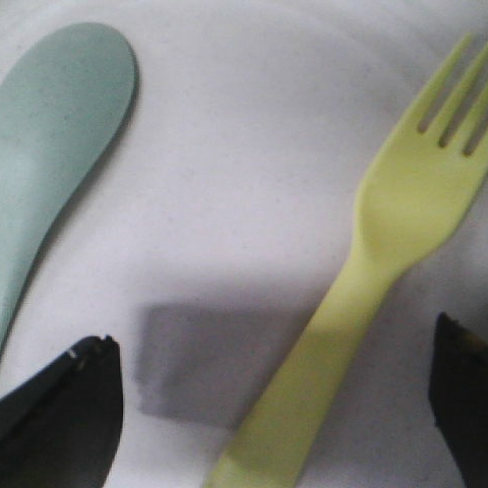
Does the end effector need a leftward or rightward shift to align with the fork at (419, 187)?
right
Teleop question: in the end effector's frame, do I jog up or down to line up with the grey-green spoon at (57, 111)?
up
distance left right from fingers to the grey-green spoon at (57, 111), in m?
0.055 m left
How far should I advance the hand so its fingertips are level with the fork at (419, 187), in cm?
about 1.9 cm
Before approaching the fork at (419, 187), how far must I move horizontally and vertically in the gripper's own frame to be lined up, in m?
0.034 m right and 0.038 m up
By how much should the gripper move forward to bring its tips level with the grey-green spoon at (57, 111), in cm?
about 3.0 cm
